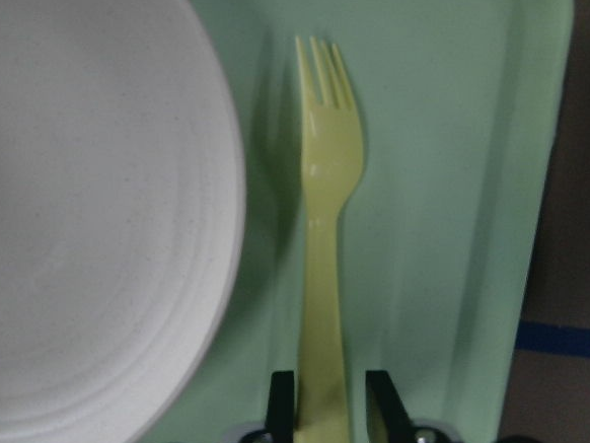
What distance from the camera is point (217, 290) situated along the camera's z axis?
140 mm

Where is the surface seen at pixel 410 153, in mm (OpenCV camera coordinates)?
(39, -23, 158)

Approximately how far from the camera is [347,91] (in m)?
0.158

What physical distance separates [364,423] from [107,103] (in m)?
0.141

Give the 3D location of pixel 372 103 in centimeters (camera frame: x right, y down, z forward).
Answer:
(2.6, -3.9, 15.8)

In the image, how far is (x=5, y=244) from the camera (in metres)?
0.164

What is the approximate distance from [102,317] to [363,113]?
0.114 metres

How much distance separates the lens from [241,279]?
163 millimetres

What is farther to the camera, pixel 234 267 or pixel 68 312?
pixel 68 312

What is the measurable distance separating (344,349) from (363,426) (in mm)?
28

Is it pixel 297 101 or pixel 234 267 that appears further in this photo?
pixel 297 101

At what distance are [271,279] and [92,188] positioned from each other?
69mm

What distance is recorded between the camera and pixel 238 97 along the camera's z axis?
0.529ft

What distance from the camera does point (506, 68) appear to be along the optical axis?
155 mm

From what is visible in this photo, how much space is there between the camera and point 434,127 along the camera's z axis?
0.517 feet

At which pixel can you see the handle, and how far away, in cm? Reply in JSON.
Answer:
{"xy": [326, 402], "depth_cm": 16.1}

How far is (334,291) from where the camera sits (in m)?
0.160
